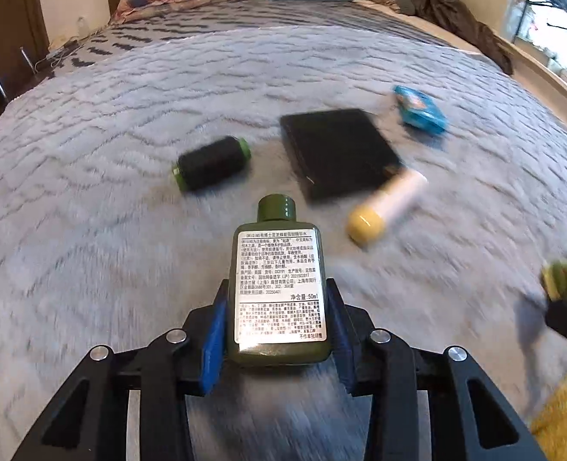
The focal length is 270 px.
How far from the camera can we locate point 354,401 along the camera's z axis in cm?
9.8

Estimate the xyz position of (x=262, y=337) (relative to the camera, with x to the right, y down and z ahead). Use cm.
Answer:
(-0.7, 3.9, 9.1)

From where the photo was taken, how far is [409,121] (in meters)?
0.21

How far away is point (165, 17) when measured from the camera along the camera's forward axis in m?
0.79

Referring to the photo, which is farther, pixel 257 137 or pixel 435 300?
pixel 257 137

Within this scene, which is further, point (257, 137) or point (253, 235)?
point (257, 137)

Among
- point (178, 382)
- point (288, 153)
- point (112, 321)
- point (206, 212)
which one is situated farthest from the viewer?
point (288, 153)

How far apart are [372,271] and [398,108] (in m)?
0.20

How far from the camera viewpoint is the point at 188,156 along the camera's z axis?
6.40 inches

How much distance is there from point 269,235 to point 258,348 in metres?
0.05

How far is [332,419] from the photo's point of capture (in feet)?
0.31

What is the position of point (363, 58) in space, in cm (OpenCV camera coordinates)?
(12.6, -26.6, 33.7)

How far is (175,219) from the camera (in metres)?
0.15

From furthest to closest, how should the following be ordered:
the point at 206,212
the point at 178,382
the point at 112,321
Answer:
the point at 206,212 > the point at 112,321 > the point at 178,382

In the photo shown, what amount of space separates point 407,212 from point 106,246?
194 mm

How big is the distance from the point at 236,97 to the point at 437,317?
0.26 meters

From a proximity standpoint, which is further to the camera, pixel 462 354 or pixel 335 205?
pixel 335 205

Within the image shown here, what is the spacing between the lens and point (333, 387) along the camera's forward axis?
103 millimetres

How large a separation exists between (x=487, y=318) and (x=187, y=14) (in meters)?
1.25

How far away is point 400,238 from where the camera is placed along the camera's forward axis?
0.490ft

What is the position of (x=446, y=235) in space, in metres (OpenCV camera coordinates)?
(0.106, 0.004, 0.150)

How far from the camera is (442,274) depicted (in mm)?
134

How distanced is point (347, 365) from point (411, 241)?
0.10 metres
